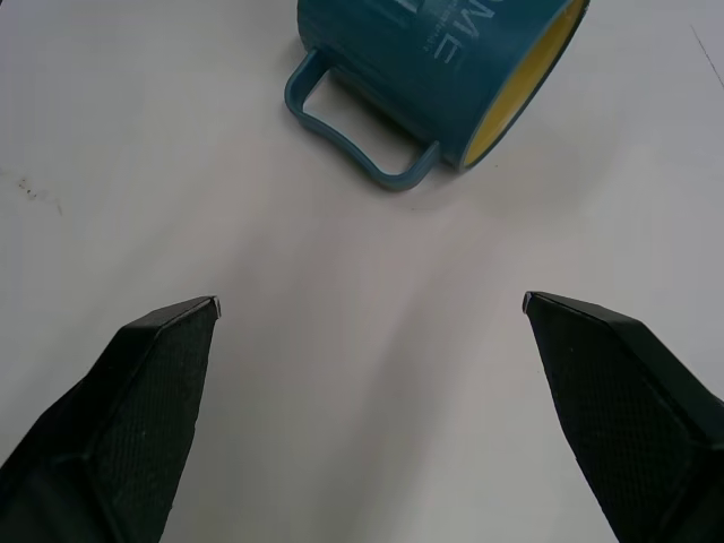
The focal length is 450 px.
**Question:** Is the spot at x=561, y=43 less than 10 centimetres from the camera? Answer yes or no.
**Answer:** No.

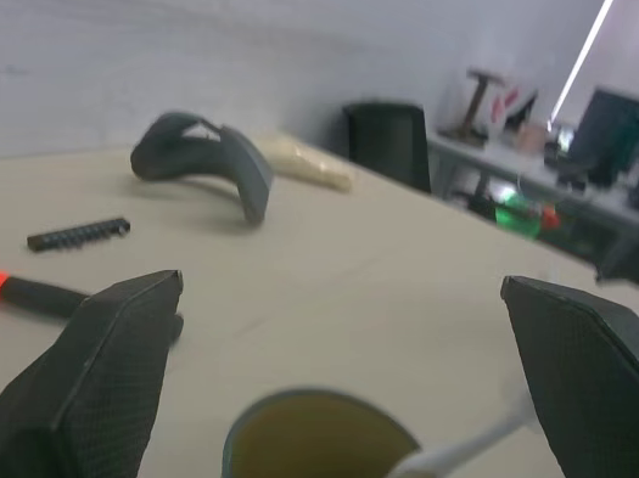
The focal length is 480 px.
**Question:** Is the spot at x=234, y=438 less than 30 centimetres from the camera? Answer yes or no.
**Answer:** Yes.

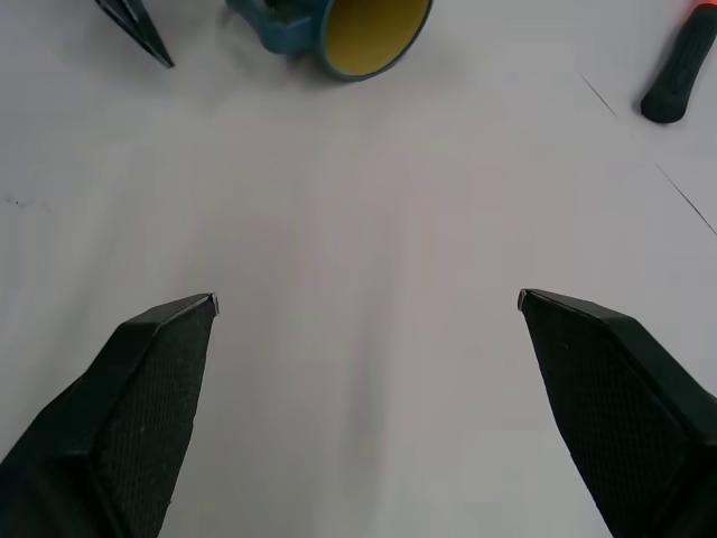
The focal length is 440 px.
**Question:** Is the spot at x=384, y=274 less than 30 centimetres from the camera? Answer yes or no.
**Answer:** Yes.

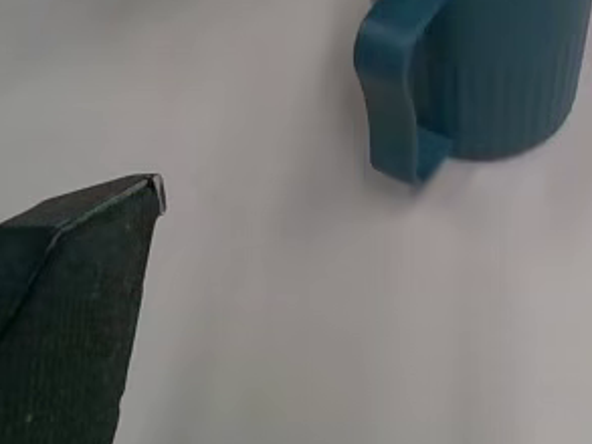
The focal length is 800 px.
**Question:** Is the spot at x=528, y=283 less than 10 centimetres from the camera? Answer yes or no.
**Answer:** No.

